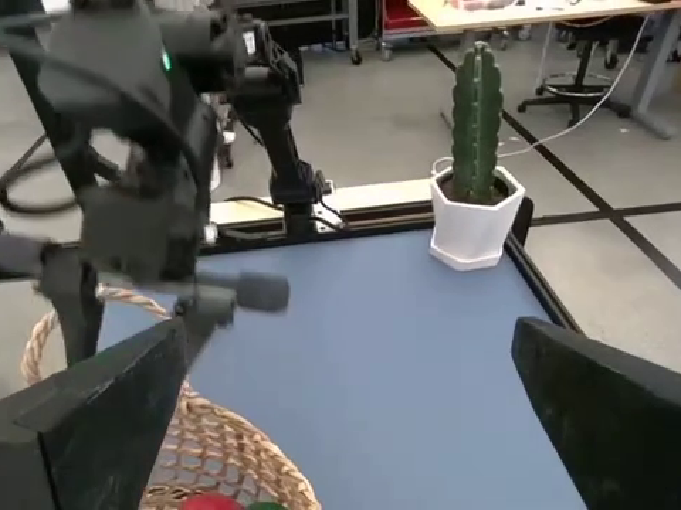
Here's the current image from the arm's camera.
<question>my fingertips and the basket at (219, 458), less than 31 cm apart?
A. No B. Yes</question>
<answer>A</answer>
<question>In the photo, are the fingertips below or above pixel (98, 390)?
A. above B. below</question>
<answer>A</answer>
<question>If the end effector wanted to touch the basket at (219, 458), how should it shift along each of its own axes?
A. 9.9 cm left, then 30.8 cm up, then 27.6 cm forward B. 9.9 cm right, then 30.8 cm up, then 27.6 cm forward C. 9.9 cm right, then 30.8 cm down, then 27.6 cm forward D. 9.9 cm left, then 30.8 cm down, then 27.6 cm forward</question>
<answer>D</answer>
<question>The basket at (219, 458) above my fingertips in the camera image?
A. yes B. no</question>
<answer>B</answer>
